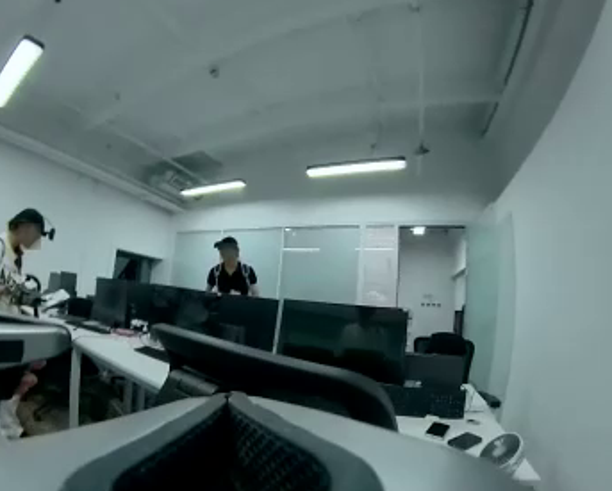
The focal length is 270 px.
**Question:** How far into the scene is the spot at pixel (432,359), counting from the camera?
**Answer:** I'd say 4 ft.

**Question:** Say whether the spot at pixel (300,247) sits closer to the lens than the spot at pixel (33,329) does. (Y/N)
**Answer:** N.

**Question:** I'd like the distance from the camera to the spot at pixel (388,45).
**Answer:** 8 ft or so.

**Question:** More than 20 ft between the camera and the spot at pixel (396,186)? (Y/N)
**Answer:** N.

**Question:** Between the spot at pixel (364,41) and the spot at pixel (468,184), which is nearer the lens?
**Answer:** That would be the spot at pixel (364,41).

